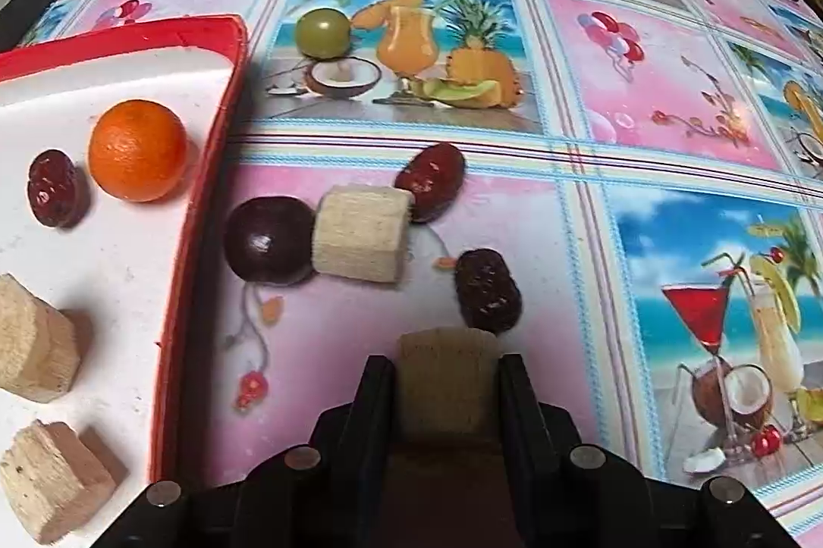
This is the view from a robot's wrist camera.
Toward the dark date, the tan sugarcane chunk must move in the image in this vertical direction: up.
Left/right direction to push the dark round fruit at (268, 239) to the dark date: right.
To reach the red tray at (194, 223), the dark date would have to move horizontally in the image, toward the left.
